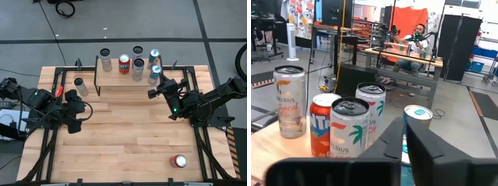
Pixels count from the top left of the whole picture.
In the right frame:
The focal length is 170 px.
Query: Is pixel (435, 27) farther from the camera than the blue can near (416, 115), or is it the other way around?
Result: Pixel (435, 27).
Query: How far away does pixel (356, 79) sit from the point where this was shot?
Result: 2.58 m.
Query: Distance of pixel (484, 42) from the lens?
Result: 4.51 m.
